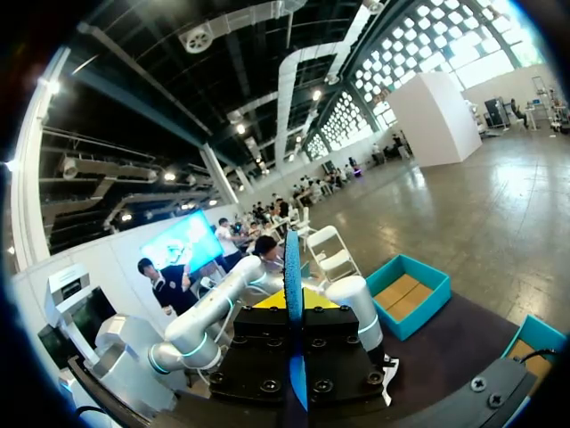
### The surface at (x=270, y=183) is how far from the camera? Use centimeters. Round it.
~802 centimeters

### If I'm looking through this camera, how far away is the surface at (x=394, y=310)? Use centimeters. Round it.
~73 centimeters

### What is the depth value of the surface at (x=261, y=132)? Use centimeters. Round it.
~743 centimeters

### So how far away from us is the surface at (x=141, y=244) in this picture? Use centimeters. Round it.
~269 centimeters

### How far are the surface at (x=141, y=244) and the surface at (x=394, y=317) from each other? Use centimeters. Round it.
~403 centimeters

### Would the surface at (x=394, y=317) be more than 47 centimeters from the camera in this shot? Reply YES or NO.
YES

